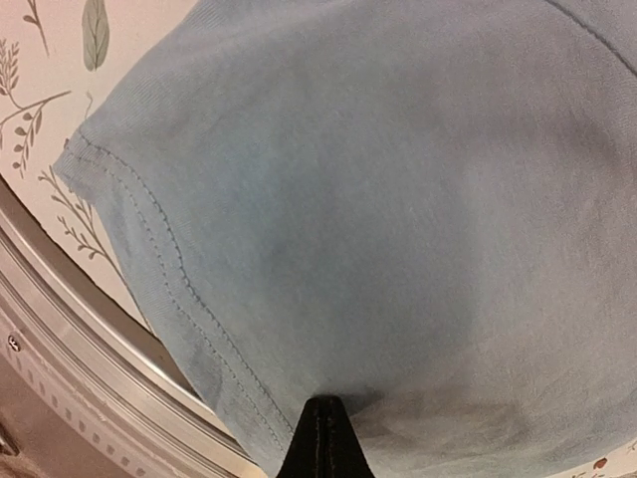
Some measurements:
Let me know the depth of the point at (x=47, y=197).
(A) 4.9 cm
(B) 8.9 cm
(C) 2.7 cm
(B)
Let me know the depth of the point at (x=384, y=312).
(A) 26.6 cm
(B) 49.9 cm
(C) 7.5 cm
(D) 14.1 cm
(C)
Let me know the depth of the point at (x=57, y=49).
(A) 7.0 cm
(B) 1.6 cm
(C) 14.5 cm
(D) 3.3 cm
(A)
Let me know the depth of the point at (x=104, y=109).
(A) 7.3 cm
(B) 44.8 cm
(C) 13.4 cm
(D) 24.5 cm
(A)
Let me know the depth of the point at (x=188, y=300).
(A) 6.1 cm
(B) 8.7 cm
(B)
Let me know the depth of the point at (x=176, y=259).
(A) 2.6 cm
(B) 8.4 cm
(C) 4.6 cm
(B)
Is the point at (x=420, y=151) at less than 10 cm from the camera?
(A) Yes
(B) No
(A)
